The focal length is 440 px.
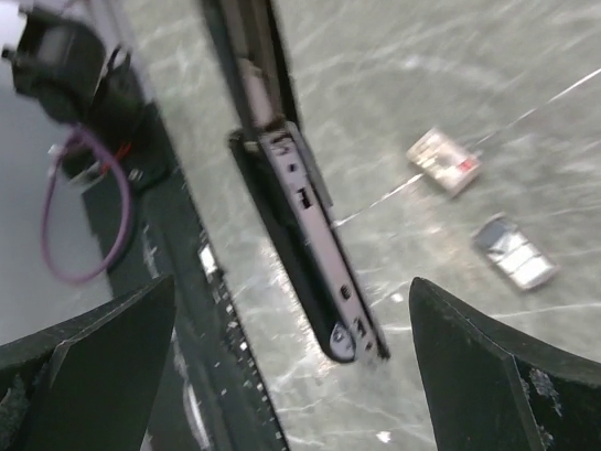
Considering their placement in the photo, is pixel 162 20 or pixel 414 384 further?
pixel 162 20

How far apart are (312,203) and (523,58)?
0.310 m

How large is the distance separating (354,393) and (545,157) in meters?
0.247

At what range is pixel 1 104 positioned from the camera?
0.649m

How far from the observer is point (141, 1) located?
622 mm

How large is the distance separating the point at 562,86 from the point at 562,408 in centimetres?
39.0

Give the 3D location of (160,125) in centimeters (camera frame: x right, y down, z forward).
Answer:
(-16.6, -11.8, 51.6)

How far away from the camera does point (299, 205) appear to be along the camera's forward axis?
0.192 m

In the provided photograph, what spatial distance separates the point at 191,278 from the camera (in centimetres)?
42.8

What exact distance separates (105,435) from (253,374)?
285 millimetres

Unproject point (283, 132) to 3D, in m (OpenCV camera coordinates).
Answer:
(-0.007, -0.039, 0.182)

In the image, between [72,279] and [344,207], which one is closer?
[344,207]

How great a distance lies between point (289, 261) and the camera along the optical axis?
214 millimetres

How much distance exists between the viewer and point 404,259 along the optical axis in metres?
0.364

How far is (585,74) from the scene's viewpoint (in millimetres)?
366

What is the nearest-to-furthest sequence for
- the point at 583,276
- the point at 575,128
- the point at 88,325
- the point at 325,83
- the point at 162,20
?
the point at 88,325, the point at 583,276, the point at 575,128, the point at 325,83, the point at 162,20

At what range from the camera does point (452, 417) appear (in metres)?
0.104

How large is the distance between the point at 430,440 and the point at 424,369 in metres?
0.219

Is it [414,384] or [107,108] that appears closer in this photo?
[414,384]

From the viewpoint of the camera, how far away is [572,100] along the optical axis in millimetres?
361

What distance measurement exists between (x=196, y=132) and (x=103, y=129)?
0.332 ft

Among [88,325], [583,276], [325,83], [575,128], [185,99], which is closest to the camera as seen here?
[88,325]

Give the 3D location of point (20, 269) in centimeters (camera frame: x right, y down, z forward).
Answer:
(-33.2, 5.2, 51.2)
